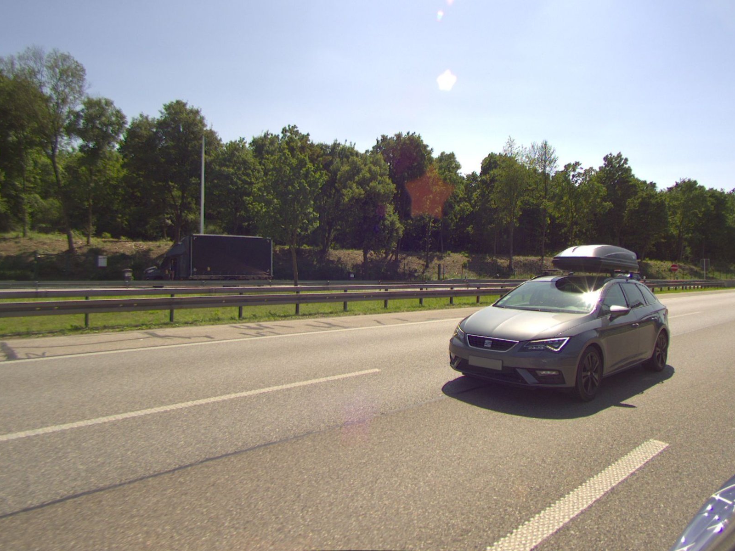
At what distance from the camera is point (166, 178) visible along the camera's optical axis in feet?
143

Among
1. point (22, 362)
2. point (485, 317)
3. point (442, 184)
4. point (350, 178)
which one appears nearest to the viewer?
point (485, 317)

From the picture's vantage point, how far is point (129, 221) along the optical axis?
53791mm

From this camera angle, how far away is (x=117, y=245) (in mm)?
44509

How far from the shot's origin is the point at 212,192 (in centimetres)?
4222

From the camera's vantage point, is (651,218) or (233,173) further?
(651,218)

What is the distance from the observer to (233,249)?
111 feet

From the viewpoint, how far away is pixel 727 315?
53.7ft

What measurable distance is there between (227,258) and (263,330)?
24171mm

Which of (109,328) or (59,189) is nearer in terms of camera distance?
(109,328)

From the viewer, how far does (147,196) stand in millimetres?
50640

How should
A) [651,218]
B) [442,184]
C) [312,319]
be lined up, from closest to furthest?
[312,319]
[442,184]
[651,218]

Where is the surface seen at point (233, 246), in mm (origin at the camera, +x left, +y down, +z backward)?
(10034, -2069, -33906)

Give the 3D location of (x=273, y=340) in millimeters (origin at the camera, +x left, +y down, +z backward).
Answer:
(1965, 1299, -9503)

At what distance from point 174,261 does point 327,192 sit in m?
21.6

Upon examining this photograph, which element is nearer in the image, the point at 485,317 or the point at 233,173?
the point at 485,317

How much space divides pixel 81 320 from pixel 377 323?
847cm

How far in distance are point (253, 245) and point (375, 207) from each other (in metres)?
14.3

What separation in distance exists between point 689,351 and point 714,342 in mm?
1699

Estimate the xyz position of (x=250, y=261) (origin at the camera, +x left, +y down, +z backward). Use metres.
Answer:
(8.96, -1.00, -34.65)

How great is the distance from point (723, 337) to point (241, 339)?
11050 millimetres

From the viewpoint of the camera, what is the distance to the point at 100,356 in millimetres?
7494

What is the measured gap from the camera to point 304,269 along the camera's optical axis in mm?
49818
